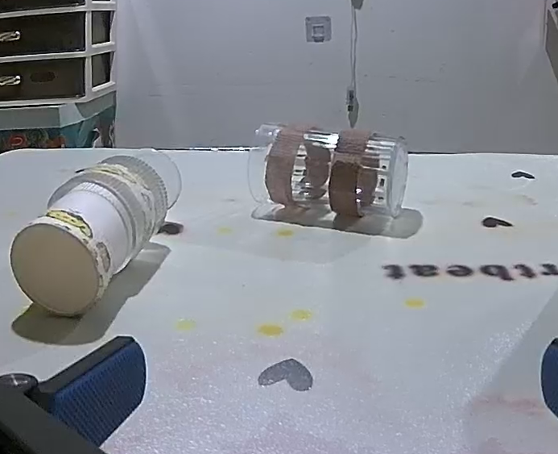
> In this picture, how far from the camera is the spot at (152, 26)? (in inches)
About 50.1 inches
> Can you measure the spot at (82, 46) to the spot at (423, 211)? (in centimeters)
About 83.0 centimeters
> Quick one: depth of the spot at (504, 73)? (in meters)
About 1.238 meters
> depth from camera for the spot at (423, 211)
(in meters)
About 0.539 meters
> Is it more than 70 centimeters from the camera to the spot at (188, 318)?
No
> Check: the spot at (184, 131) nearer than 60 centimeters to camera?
No
